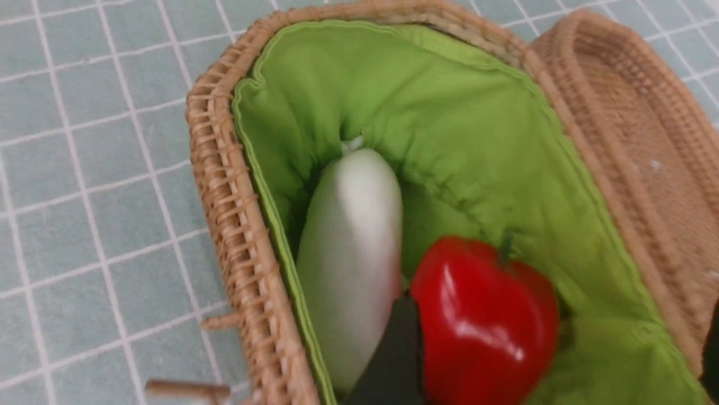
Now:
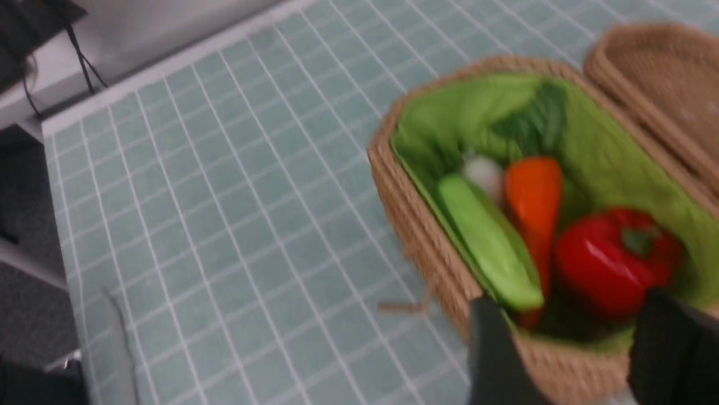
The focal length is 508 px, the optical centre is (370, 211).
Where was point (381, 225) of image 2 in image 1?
[195, 213]
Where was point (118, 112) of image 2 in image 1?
out of view
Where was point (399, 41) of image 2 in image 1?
out of view
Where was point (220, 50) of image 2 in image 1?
out of view
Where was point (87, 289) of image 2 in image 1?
out of view
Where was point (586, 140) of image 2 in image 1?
[523, 170]
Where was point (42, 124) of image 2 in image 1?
out of view
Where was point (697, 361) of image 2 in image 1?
on the gripper
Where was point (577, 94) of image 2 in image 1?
[538, 101]
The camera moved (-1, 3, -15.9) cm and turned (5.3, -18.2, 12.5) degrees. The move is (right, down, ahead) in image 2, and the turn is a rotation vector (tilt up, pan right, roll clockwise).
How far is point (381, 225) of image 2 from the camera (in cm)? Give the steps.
Match in image 1: (195, 213)
Lens distortion: small
Corrected for the turn = (195, 213) rotated by (-5.3, 18.2, -12.5) degrees = (370, 278)
Parallax in y = 278 - 225 = 53 px
Pixels from centre = 278 - 211 = 67 px
Depth = (focal length * move down - pixels from centre * move ahead) / parallax = (508 * 3 - 67 * (-15.9)) / 53 = (1524 - (-1065.3)) / 53 = 2589.3 / 53 = 48.9 cm
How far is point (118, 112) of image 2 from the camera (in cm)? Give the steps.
Match in image 1: out of view, so can't triangulate
Estimated depth: about 65.7 cm
